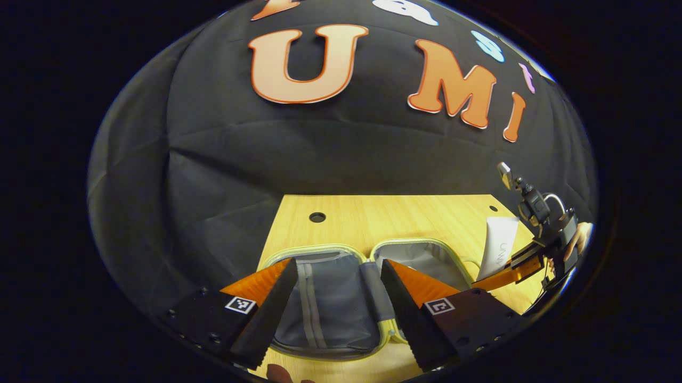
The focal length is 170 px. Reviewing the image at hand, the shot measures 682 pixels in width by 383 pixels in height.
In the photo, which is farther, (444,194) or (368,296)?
(444,194)

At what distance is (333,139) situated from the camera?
0.499m

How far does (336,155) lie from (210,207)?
556 millimetres

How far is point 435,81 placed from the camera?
0.338 meters

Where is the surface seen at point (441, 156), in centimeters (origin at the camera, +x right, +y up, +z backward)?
(38.4, 16.5, -54.7)

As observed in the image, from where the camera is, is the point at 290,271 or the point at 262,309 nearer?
the point at 262,309

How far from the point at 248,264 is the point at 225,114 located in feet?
2.507

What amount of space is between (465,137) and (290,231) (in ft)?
2.419

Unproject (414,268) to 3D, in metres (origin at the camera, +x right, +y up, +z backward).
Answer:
(0.199, -0.224, -0.386)

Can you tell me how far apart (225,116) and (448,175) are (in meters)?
0.874

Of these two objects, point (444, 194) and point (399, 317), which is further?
point (444, 194)

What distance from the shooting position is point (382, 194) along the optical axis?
0.704 meters

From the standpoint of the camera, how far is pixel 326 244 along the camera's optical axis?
38.8 cm

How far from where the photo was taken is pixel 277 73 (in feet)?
1.069

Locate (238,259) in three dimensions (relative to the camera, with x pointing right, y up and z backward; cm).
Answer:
(-49.9, -36.4, -67.3)

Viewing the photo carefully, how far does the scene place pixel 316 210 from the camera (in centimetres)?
62.6

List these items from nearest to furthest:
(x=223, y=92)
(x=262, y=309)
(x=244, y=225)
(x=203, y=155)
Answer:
(x=262, y=309) < (x=223, y=92) < (x=203, y=155) < (x=244, y=225)

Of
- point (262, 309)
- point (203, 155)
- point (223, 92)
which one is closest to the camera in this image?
point (262, 309)

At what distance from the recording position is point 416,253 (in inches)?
16.17

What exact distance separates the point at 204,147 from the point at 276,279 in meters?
0.606

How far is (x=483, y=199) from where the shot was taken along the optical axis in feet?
2.341

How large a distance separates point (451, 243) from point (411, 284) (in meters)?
0.500

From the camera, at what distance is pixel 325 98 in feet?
1.311
